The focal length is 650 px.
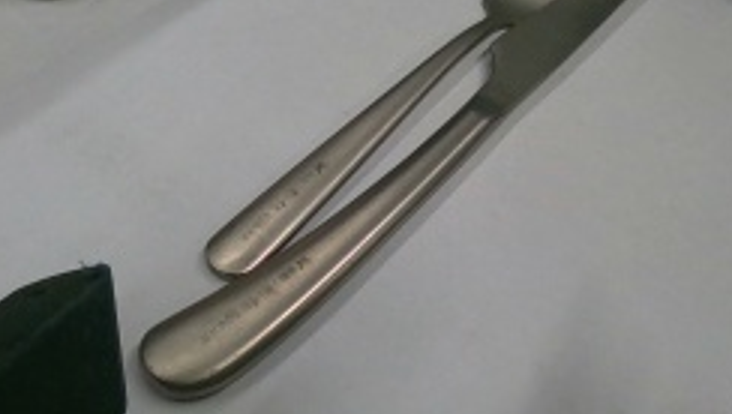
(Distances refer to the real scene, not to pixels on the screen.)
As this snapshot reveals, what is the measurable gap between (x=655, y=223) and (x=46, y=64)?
16.8 cm

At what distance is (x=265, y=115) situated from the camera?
0.582 ft

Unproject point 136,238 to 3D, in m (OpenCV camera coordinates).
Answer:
(-0.051, 0.007, 0.147)

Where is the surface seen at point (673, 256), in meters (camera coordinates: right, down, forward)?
(0.078, 0.013, 0.164)

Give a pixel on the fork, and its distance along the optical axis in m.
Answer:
(409, 85), 0.189 m

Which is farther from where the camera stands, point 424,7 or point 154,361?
point 424,7

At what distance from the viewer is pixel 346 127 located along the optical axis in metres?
0.175

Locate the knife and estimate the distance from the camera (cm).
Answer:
(388,208), 15.9 cm

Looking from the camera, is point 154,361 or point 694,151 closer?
point 154,361

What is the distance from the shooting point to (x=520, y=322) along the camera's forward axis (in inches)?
5.71

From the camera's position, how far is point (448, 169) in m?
0.168

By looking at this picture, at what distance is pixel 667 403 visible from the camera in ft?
0.447

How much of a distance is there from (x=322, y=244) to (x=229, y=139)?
42mm

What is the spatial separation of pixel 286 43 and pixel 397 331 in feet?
0.329

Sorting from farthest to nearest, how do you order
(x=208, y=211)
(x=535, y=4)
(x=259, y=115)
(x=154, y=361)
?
(x=535, y=4) → (x=259, y=115) → (x=208, y=211) → (x=154, y=361)

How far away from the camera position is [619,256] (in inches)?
6.35

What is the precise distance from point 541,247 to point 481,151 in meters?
0.033

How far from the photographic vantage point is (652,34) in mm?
229

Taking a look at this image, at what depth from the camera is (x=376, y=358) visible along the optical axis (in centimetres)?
13.5
